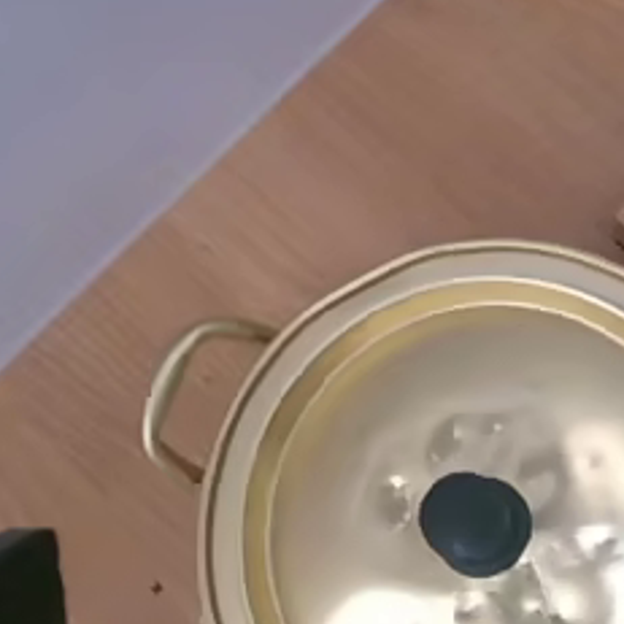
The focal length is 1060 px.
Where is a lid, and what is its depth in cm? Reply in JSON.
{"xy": [463, 452], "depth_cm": 23.6}
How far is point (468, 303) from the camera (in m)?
0.246
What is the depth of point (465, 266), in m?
0.249
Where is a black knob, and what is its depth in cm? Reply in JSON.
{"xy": [474, 520], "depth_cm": 23.1}
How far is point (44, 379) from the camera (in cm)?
32.6
